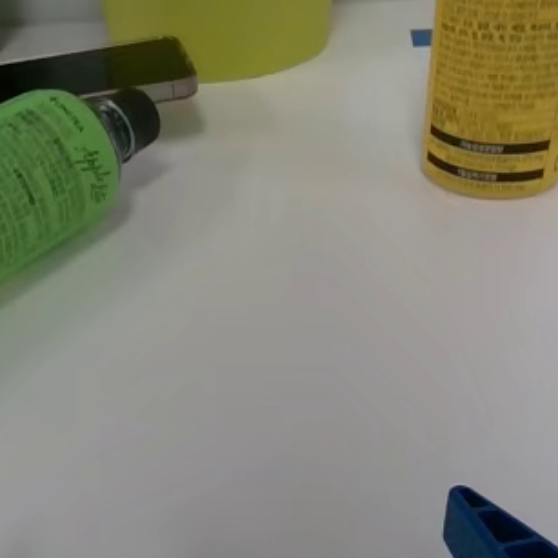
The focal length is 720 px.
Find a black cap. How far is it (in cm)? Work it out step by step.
Position in the image: (140, 111)
Endpoints: (126, 89), (151, 141)
Span in the image = √((151 − 126)² + (141 − 89)²) = 58 px
Actual span ≈ 2.7 cm
Depth = focal length × actual span / span in the image = 720 × 2.7 / 58 = 33.5 cm
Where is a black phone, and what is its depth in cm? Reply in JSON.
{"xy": [164, 66], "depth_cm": 39.1}
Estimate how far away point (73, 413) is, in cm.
23.7
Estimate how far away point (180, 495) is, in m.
0.206
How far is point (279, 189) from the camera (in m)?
0.344
